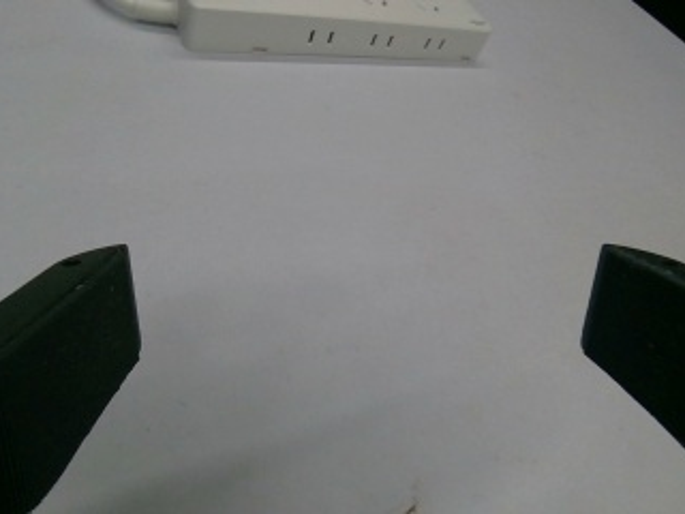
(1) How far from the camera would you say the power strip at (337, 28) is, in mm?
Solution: About 266 mm.
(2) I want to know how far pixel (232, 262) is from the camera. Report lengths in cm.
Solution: About 17.4 cm.
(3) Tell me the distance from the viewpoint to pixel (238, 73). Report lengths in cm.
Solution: About 24.0 cm.
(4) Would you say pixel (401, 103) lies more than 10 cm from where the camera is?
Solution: Yep.
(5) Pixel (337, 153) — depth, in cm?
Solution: About 23.0 cm.
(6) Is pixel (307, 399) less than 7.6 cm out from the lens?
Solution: Nope.
